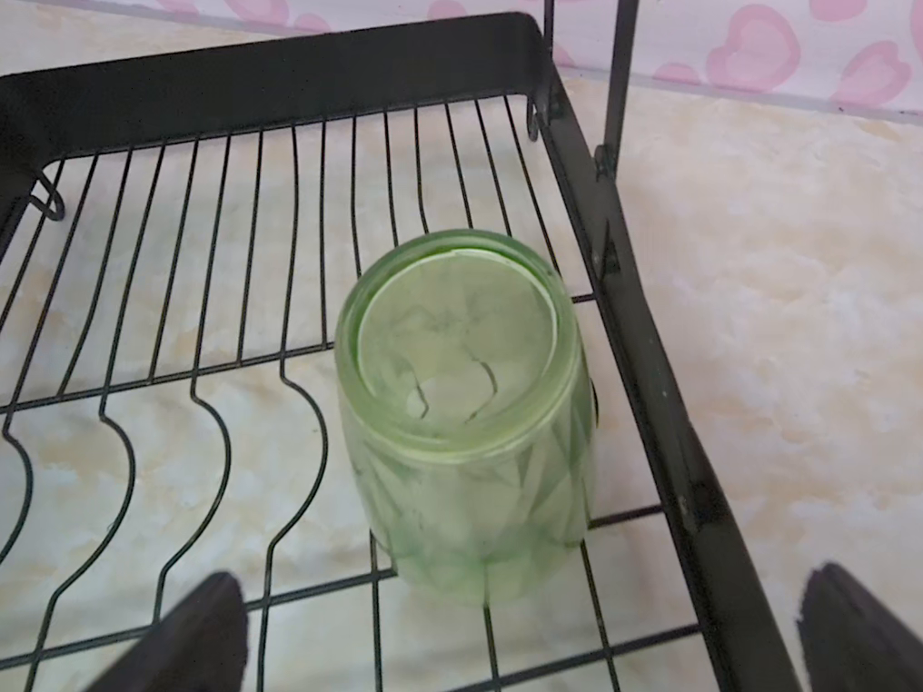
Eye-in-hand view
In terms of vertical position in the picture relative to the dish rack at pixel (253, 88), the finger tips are further down.
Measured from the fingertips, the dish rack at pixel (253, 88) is 0.308 metres away.
